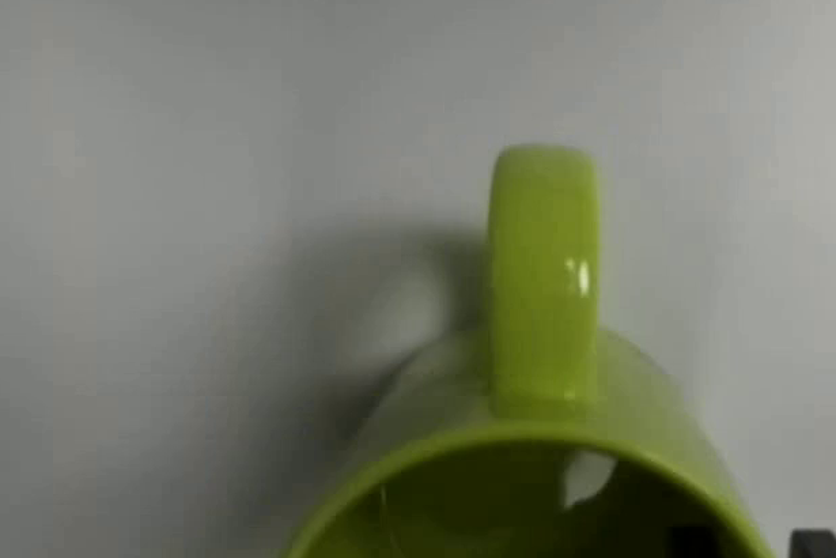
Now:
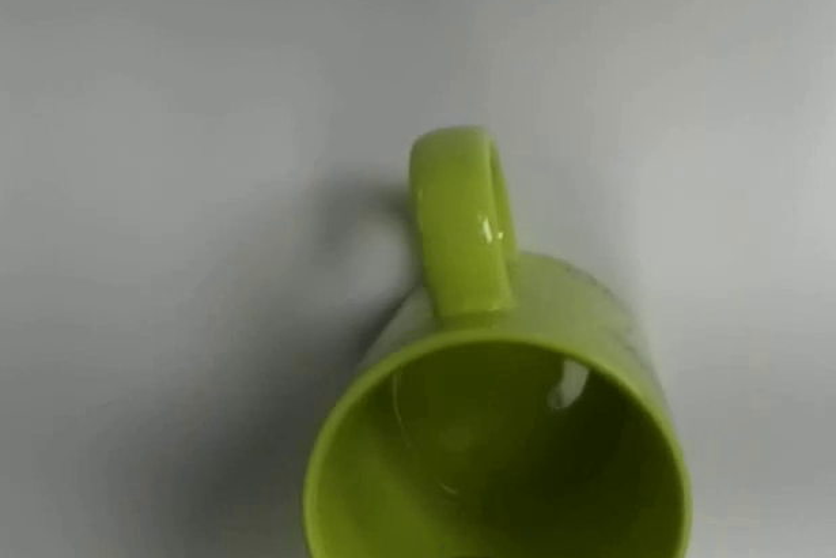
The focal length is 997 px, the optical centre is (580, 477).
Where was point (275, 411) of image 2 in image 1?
[254, 515]
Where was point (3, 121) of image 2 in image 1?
out of view
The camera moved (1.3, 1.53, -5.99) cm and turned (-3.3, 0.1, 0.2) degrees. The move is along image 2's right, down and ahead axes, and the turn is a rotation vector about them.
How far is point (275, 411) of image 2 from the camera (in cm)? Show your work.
In image 1: (254, 515)
Lens distortion: small
Without the rotation = (254, 515) rotated by (3.3, -0.1, -0.2) degrees = (252, 459)
Parallax in y = 459 − 411 = 48 px
Pixels from centre = 459 − 477 = -18 px
Depth = (focal length × move down − pixels from centre × move ahead) / parallax = (997 × 1.53 − (-18) × (-5.99)) / 48 = (1525.41 − 107.82) / 48 = 1417.59 / 48 = 29.5 cm
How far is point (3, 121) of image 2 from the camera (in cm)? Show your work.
In image 1: out of view, so can't triangulate
Estimated depth ≈ 26.7 cm
